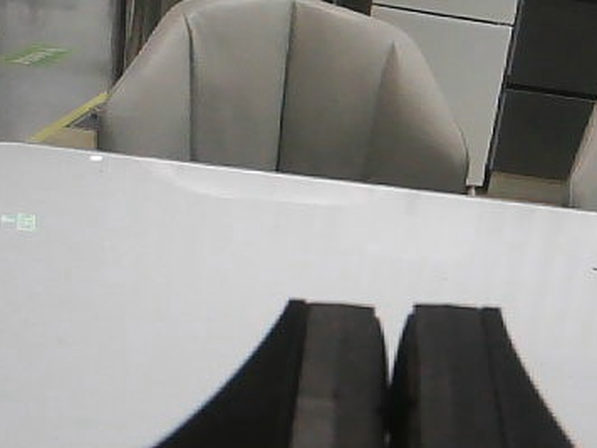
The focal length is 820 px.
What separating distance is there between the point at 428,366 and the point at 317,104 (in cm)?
110.8

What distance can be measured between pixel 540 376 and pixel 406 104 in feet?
2.12

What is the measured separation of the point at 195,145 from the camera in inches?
45.46

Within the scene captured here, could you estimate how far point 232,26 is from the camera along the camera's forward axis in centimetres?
116.3

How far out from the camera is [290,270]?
678 mm

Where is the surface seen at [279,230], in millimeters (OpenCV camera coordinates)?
(-17, 6, 764)

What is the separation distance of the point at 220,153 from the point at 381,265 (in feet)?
1.69

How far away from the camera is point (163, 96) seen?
110.4 cm

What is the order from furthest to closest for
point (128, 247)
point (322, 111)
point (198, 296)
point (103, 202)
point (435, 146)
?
1. point (322, 111)
2. point (435, 146)
3. point (103, 202)
4. point (128, 247)
5. point (198, 296)

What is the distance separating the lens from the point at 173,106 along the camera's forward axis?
44.06 inches

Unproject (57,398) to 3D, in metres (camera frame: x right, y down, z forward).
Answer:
(-0.131, 0.095, 0.482)

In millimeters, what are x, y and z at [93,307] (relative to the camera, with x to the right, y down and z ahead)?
(-138, 56, 586)

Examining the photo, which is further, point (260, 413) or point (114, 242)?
point (114, 242)

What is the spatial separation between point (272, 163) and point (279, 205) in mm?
388

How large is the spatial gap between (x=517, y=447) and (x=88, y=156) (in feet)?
2.82

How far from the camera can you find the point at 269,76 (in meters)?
1.19

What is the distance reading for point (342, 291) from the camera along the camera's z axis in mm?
653

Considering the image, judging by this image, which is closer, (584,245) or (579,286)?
(579,286)

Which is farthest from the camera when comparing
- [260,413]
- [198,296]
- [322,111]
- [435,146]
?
[322,111]

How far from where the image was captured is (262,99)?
1.19 m

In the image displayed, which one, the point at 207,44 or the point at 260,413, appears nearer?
the point at 260,413

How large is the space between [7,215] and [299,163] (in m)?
0.54

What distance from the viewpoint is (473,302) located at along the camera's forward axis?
2.157 ft
